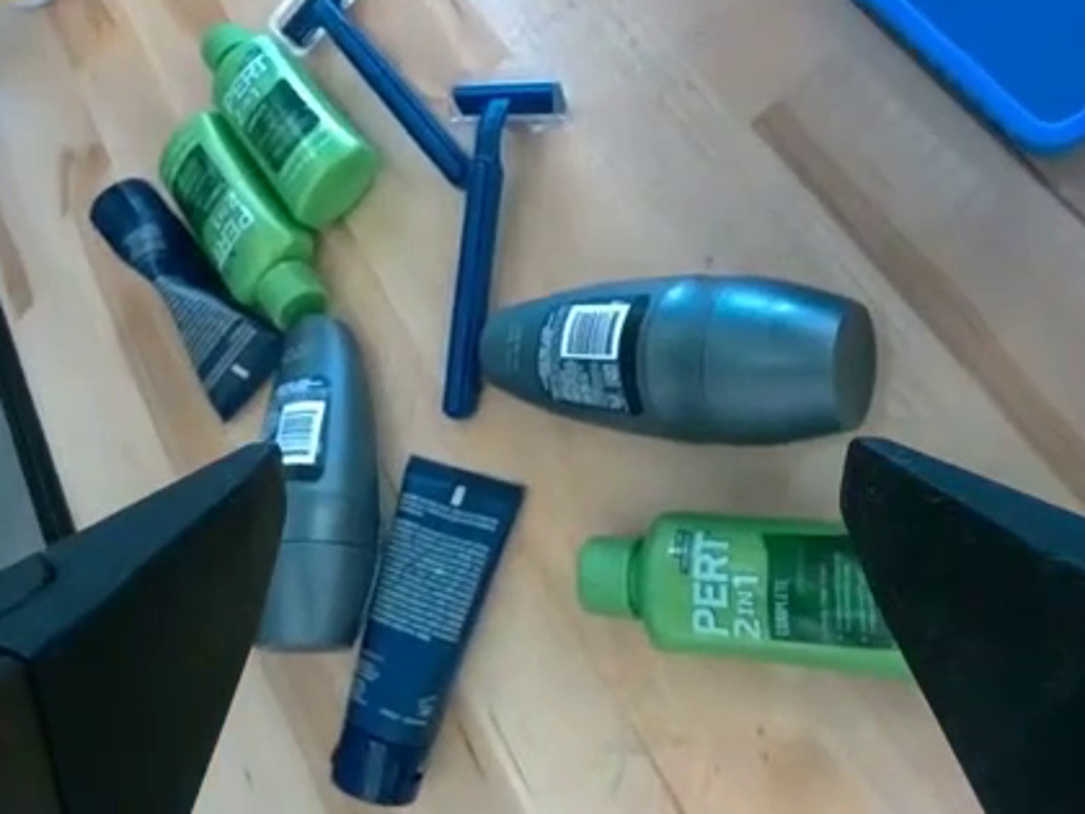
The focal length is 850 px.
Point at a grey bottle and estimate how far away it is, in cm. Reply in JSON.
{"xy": [696, 360], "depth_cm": 20.9}
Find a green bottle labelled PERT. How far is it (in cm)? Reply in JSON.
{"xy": [254, 241], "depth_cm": 30.9}
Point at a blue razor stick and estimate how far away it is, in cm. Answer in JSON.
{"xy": [311, 16], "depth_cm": 33.5}
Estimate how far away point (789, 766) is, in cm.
22.5
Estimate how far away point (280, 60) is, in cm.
32.1
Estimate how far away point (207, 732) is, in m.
0.09
